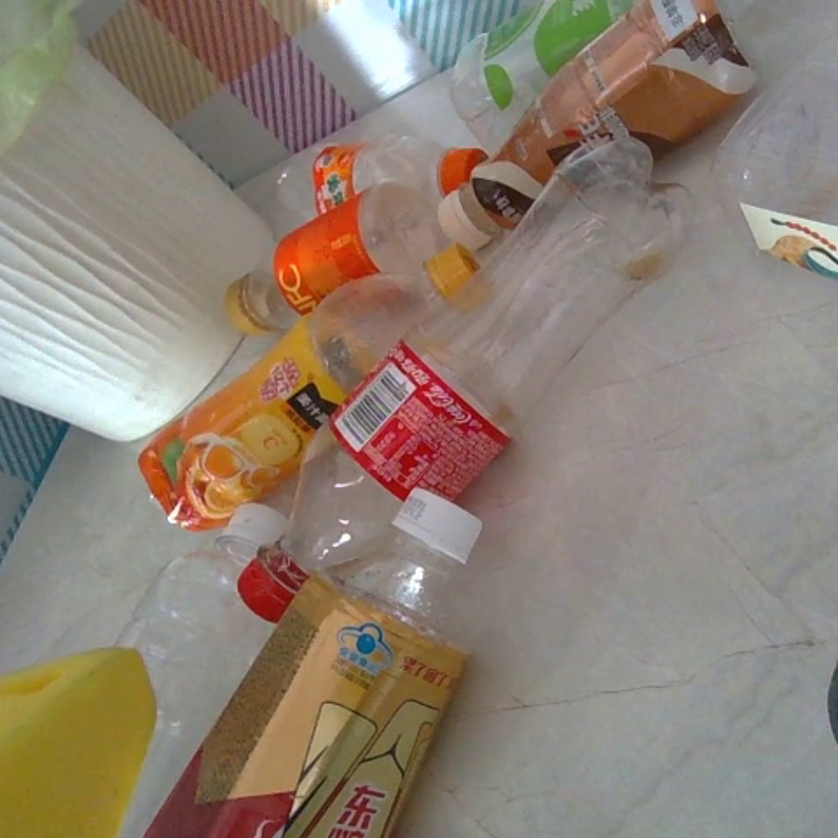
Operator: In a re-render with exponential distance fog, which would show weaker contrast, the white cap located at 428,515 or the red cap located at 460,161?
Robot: the red cap
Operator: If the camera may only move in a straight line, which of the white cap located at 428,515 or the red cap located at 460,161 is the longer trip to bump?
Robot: the red cap
